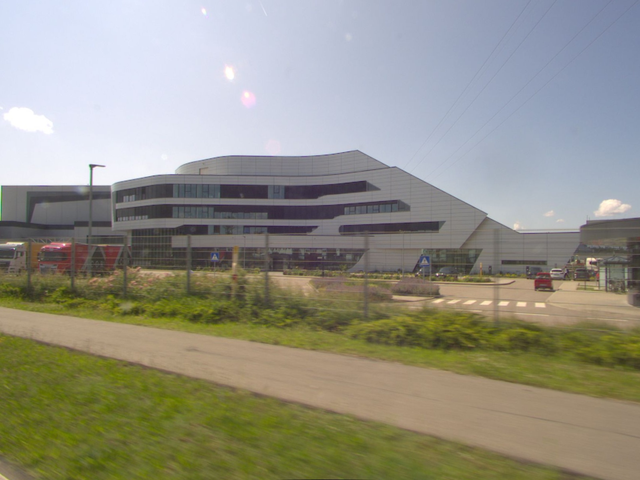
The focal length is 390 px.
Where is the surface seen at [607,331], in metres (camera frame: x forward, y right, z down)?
(6.86, 5.07, 1.56)

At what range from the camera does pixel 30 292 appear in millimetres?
13876

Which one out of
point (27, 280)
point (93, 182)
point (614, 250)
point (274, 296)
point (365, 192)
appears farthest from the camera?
point (365, 192)

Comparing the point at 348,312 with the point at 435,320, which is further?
the point at 348,312

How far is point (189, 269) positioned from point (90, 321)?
2530mm

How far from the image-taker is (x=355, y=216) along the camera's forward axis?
2996 inches

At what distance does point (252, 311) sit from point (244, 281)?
5.34 ft

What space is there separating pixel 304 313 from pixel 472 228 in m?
60.4

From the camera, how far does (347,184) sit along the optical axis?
77.4 m

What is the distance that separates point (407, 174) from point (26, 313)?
216ft

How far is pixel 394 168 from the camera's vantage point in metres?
71.9

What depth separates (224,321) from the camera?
8.88 meters

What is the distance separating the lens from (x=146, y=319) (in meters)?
9.43

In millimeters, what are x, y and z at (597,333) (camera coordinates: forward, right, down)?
(6668, 4756, 1537)

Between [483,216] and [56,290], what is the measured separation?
6104 cm

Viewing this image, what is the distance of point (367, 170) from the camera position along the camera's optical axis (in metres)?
76.8

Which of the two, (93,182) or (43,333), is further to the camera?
(93,182)

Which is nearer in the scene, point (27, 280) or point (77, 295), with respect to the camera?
point (77, 295)

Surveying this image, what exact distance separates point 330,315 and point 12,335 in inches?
233

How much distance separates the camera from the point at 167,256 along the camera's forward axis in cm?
1086

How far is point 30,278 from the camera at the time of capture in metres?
13.9

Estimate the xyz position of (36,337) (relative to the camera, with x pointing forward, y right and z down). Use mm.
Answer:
(6772, -4867, 1603)

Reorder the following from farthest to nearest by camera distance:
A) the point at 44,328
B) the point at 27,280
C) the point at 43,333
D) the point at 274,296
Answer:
1. the point at 27,280
2. the point at 274,296
3. the point at 44,328
4. the point at 43,333
